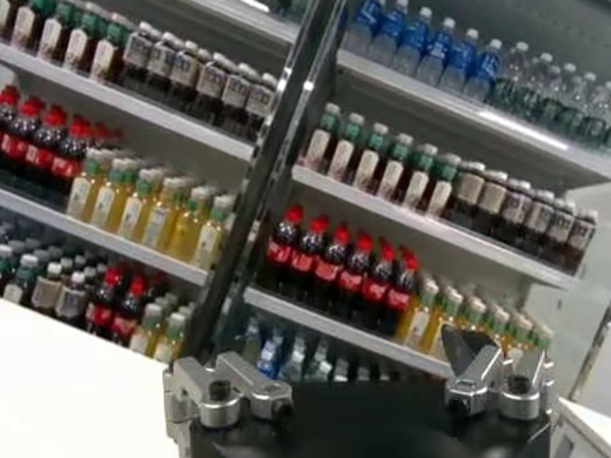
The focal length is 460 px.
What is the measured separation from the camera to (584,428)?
94.5 centimetres

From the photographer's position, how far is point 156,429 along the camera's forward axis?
1.359 feet

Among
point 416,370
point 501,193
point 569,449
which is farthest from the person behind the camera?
point 416,370

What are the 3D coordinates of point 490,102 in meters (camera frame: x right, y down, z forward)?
(0.524, -0.358, 1.257)

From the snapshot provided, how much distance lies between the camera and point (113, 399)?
1.428ft

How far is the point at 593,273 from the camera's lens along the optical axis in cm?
119.2

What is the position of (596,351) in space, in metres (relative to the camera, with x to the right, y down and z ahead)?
(0.748, 0.314, 1.099)

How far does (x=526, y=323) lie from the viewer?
1217 mm

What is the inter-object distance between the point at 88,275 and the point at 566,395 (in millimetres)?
1344

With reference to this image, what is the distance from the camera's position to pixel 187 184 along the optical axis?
1342 millimetres

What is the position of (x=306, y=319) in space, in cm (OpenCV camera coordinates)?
(0.4, 24.2, 121.7)

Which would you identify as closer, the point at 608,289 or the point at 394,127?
the point at 608,289

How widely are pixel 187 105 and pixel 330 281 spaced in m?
0.617

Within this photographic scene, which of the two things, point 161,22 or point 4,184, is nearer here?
point 4,184

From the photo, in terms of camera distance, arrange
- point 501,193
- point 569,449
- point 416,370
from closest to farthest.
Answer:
point 569,449, point 501,193, point 416,370

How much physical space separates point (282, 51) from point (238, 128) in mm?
278

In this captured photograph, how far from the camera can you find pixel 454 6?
135.4cm

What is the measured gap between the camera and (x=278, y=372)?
126.8 cm

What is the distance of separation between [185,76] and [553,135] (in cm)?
102.4

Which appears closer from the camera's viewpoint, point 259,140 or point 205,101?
point 259,140

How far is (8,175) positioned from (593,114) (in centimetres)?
161.0

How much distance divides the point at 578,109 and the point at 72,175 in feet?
4.568

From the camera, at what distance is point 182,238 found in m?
1.270
